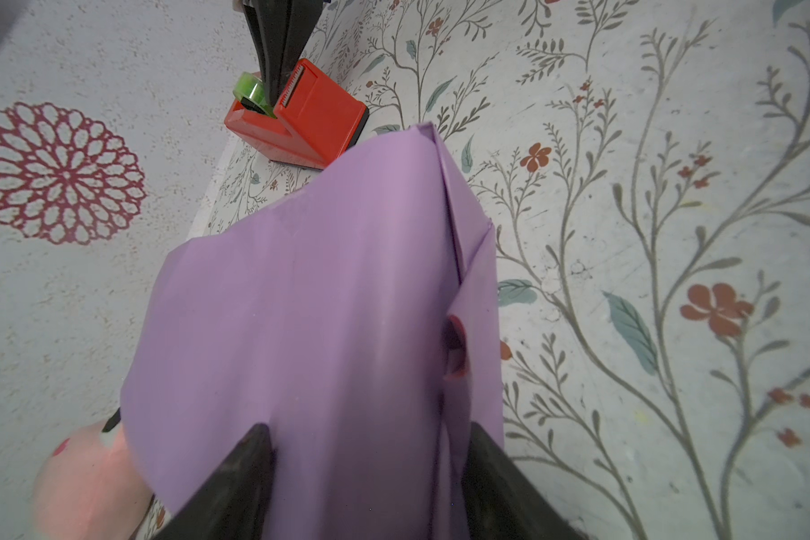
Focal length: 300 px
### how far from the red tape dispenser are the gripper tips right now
21.6 centimetres.

